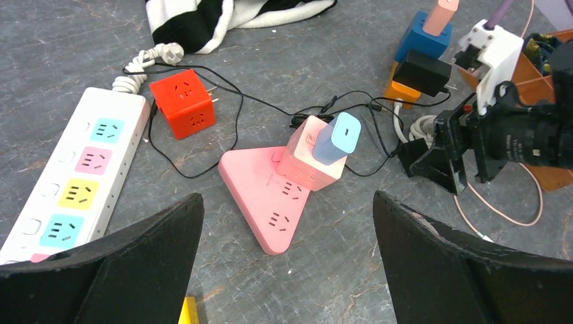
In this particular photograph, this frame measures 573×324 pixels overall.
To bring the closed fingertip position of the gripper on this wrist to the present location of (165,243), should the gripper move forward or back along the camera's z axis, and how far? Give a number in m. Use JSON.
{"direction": "back", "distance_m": 0.047}

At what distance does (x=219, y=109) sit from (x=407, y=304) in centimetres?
37.9

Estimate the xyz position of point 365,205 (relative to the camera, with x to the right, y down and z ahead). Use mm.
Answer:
(102, 58, 401)

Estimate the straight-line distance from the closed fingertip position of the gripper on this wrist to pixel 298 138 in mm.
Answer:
182

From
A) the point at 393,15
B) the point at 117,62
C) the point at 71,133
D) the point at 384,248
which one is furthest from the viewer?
the point at 393,15

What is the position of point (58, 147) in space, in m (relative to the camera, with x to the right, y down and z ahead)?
(-0.274, -0.018, 0.340)

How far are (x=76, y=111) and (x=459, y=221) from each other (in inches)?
20.91

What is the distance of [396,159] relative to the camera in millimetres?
439

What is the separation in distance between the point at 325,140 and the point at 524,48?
0.48 meters

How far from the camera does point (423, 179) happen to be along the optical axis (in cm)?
43.2

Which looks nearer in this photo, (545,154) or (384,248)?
(384,248)

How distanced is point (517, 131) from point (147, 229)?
0.32 metres

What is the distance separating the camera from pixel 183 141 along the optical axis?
0.40m

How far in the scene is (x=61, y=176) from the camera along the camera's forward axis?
32.7cm

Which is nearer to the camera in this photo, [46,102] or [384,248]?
[384,248]

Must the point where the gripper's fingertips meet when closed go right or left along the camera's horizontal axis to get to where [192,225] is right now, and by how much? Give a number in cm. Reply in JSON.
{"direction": "left", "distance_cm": 4.2}

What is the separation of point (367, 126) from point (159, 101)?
29.8 centimetres

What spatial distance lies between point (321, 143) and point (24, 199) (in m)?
0.35

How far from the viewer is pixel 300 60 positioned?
493 mm

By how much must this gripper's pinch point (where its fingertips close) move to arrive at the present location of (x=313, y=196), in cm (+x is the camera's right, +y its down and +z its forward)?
(3.3, 2.6, 24.6)

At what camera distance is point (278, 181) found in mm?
357

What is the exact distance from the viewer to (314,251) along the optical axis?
0.36 metres

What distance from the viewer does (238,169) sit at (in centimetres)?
34.6

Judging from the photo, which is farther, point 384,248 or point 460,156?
point 460,156

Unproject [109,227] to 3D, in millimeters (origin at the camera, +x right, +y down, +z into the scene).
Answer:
(-215, 76, 341)

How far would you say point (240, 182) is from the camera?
34.1 centimetres

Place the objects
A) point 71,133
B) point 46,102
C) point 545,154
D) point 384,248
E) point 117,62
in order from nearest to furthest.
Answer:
point 384,248 < point 545,154 < point 71,133 < point 46,102 < point 117,62
